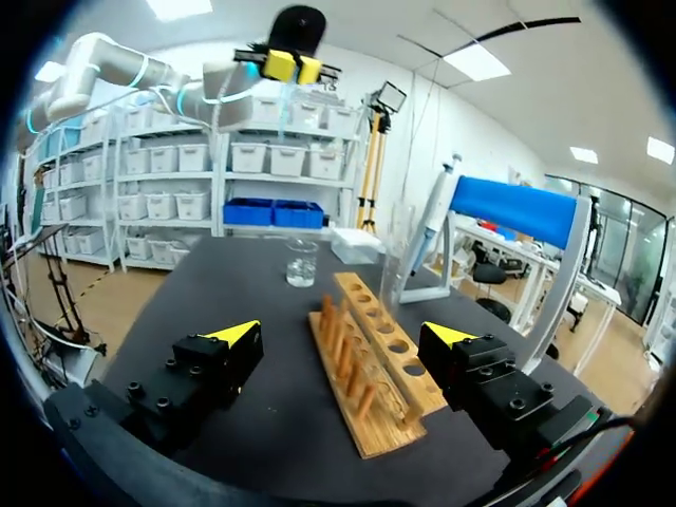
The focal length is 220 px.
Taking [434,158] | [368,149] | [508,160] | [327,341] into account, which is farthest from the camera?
[508,160]

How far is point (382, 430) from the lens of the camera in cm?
15.7

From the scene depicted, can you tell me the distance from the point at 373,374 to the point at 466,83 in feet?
10.986

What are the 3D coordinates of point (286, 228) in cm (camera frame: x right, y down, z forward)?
(-45.9, -15.1, 179.3)

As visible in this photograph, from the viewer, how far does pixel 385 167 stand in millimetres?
2490

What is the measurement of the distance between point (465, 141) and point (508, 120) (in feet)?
3.783

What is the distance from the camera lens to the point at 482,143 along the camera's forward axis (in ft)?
9.261

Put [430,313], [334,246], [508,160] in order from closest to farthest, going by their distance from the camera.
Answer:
[430,313]
[334,246]
[508,160]

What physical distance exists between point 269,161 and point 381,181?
137.4 centimetres

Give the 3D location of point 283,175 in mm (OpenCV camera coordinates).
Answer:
(-467, -563, 1662)

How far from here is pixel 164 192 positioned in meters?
1.736

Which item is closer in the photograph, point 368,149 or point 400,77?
point 368,149

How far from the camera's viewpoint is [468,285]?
7.995ft

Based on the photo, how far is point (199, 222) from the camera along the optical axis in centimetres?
160.2

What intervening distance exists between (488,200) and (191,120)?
655 millimetres

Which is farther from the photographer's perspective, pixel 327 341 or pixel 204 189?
pixel 204 189

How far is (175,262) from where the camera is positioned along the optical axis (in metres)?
1.558

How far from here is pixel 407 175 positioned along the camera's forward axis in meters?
2.599

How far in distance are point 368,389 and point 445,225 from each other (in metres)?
0.367

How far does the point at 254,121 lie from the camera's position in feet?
4.894

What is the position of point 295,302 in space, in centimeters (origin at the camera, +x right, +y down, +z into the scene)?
(-8.7, 10.2, 39.4)

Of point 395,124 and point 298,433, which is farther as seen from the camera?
point 395,124

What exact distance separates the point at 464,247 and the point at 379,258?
9.443 feet
